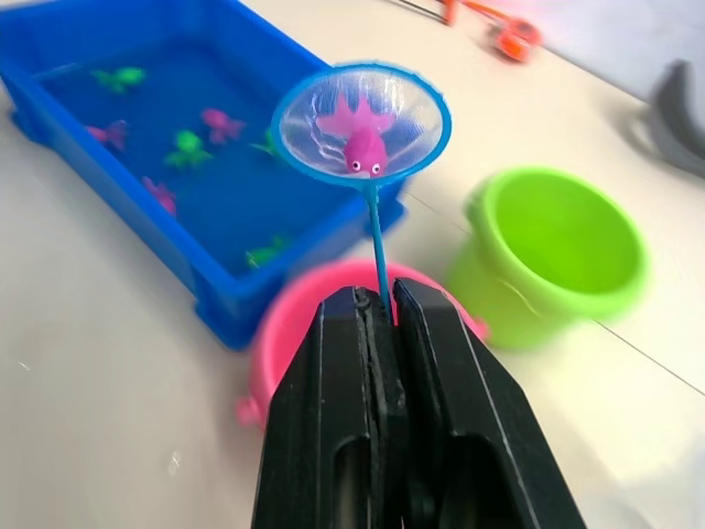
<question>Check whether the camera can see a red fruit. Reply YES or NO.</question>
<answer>NO.</answer>
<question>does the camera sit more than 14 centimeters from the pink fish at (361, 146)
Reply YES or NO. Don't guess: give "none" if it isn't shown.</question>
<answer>YES.</answer>
